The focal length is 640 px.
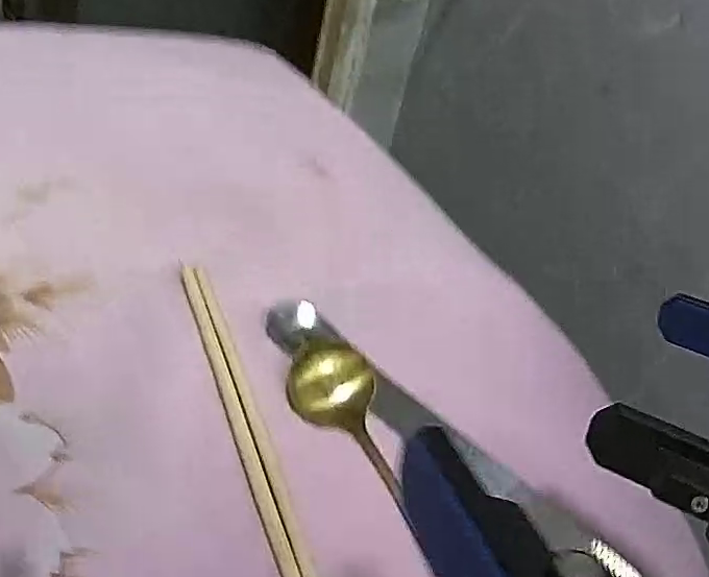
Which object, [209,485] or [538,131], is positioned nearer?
[209,485]

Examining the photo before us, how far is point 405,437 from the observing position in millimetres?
205

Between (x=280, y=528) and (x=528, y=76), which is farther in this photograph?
(x=528, y=76)

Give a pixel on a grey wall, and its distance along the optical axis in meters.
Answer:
[699, 64], 0.608 meters

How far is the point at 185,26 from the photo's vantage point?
1.156 m

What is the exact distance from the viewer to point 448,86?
95.5 cm

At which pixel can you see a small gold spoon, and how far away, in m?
(331, 382), 0.199 m

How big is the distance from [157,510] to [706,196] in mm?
675

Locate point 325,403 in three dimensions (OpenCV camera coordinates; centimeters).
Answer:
(-0.8, 3.5, 19.8)

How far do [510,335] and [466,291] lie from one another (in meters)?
0.029

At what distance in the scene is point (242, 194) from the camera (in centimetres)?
29.0

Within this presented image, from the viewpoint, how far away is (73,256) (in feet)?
0.753

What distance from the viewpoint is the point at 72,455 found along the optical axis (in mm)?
168

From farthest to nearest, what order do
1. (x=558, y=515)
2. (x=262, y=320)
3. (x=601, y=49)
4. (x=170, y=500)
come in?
(x=601, y=49) > (x=262, y=320) > (x=558, y=515) > (x=170, y=500)

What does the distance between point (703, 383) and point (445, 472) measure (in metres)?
0.699

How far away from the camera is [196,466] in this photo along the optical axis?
0.590 ft

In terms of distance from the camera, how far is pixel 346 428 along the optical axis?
202 mm

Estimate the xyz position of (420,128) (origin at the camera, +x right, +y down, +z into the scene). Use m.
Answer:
(0.116, -0.257, 1.030)

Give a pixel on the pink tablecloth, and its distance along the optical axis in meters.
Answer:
(136, 147), 0.299 meters

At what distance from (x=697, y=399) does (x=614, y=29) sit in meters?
0.435
